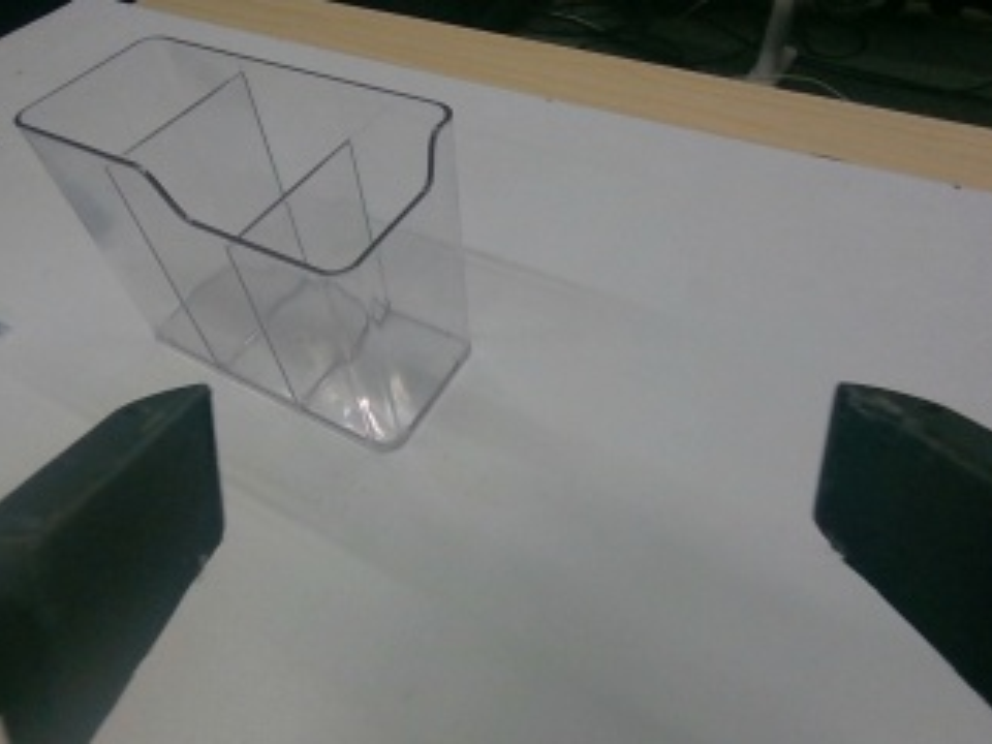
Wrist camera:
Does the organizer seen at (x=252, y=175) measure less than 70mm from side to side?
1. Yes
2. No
2.

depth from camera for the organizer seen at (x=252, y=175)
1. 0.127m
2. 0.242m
2.

